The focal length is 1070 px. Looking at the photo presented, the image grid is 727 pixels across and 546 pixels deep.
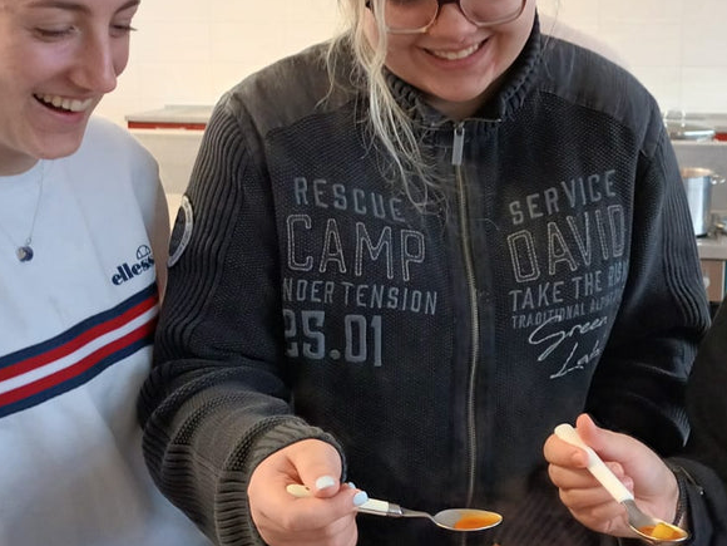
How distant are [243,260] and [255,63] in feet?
20.4

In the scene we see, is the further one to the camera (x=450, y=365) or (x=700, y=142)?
(x=700, y=142)

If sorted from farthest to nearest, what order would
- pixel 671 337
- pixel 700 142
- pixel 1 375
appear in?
pixel 700 142 → pixel 671 337 → pixel 1 375

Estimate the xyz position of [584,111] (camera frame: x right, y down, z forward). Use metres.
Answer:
(0.30, -0.22, 1.43)

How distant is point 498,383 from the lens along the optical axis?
1407mm

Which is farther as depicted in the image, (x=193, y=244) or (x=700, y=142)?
(x=700, y=142)

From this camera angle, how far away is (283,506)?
3.62 ft

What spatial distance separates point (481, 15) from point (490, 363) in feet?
1.47

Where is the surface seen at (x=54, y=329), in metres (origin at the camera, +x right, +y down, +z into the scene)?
(-0.37, 0.07, 1.32)

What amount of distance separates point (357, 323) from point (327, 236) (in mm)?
118

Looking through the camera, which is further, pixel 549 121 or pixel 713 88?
pixel 713 88

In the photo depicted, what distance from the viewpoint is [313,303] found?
1391mm

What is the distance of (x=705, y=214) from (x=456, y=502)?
8.33 feet

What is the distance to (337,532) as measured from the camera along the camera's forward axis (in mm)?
1096

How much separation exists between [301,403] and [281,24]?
20.0 feet

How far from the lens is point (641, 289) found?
1.48 meters

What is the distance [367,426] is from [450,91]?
451mm

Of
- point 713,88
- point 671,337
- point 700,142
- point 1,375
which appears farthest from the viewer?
point 713,88

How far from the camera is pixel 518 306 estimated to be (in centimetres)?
139

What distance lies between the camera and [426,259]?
4.55ft

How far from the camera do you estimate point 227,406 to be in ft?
4.15

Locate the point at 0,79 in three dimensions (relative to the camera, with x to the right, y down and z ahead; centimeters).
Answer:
(-40, -22, 123)

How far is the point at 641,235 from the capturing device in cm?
147
